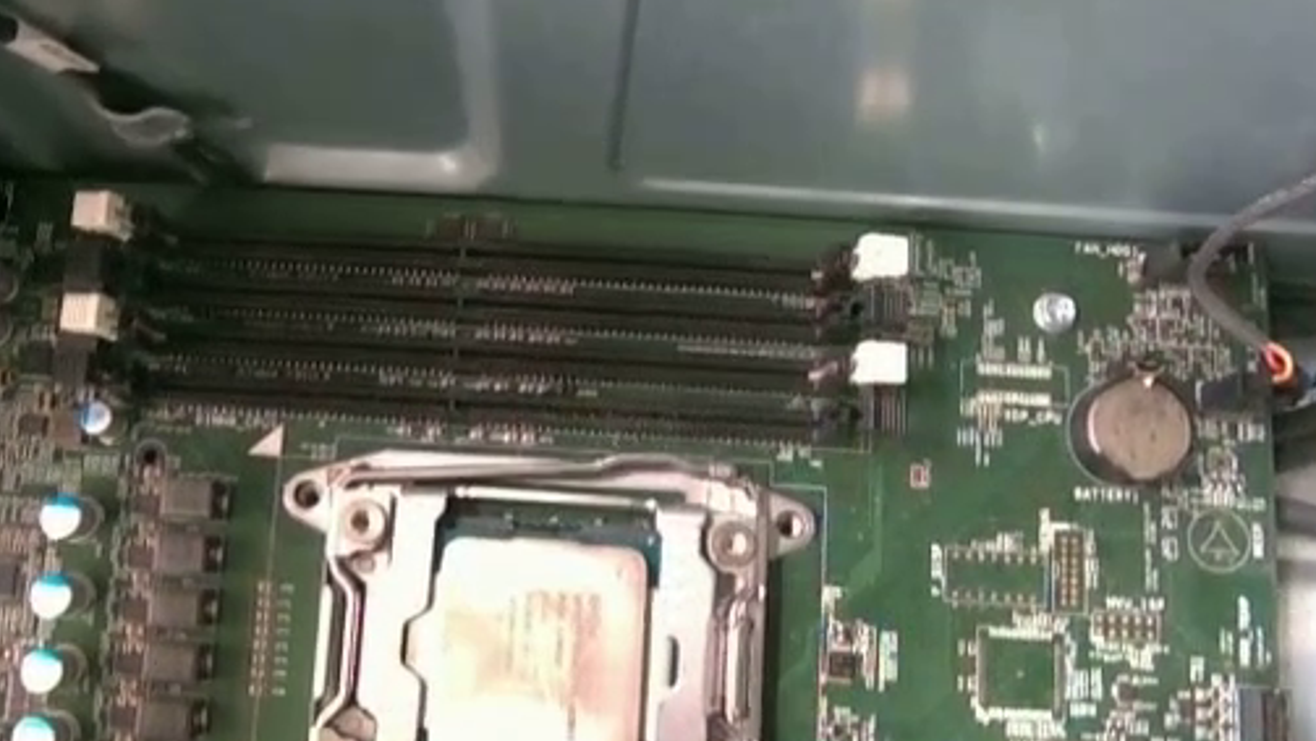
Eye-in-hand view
How wide is the coin battery located at (1142, 425) from the gripper's point of view (inches)? Roughly is fine.
1 in
Work out how far the silver cpu cover located at (710, 632) is from the camera's viewpoint. Report lengths in inches. Roughly is fine.
8 in
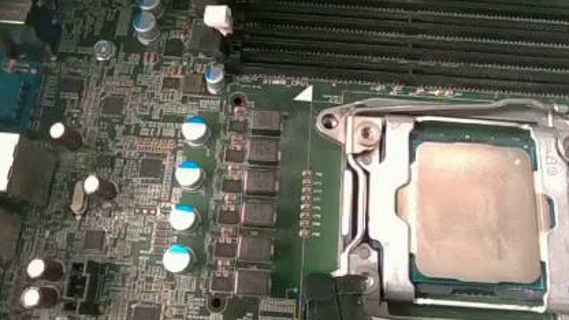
Work out how far the cpu located at (478, 209) is from the camera's viewpoint. Report lengths in inches. Roughly is fine.
7 in
